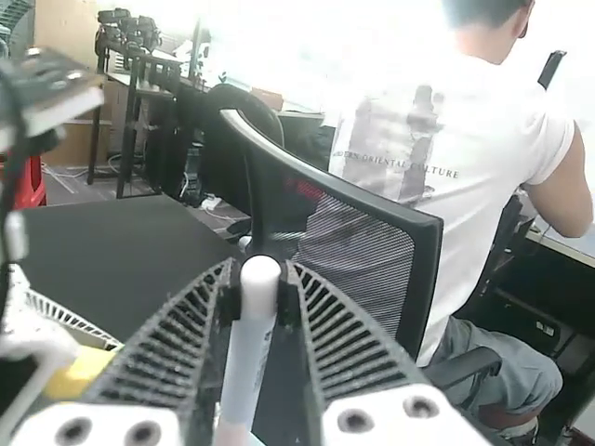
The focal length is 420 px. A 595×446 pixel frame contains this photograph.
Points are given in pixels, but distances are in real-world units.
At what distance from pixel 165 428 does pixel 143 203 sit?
739 mm

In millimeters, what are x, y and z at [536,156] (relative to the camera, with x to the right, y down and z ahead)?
(383, -96, 664)

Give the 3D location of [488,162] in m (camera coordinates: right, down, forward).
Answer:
(0.306, -0.087, 0.661)

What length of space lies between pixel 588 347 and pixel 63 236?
1763 millimetres

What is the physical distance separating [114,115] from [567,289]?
2417 millimetres

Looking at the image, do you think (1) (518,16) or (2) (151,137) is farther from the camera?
(2) (151,137)

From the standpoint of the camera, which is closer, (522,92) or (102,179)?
(522,92)

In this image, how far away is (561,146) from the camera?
0.662 meters

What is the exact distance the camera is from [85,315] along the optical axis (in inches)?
18.56

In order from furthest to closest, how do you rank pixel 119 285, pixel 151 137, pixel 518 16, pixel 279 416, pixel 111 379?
pixel 151 137 → pixel 518 16 → pixel 119 285 → pixel 279 416 → pixel 111 379

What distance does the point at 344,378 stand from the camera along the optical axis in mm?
87

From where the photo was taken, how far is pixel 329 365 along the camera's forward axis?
0.090 m

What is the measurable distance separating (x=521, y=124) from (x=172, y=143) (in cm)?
197.7

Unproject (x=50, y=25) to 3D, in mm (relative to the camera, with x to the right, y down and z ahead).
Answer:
(-1260, -1004, 2207)

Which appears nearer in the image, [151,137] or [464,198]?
[464,198]

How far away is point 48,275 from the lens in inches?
20.32

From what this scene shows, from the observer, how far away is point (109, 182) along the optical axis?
2.455 metres

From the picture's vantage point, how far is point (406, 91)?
711 millimetres

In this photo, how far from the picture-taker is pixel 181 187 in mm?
2368

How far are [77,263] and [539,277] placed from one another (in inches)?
61.34

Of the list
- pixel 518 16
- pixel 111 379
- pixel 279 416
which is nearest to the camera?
pixel 111 379

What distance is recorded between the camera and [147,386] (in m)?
0.084

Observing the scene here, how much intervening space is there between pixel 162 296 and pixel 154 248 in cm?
12.2
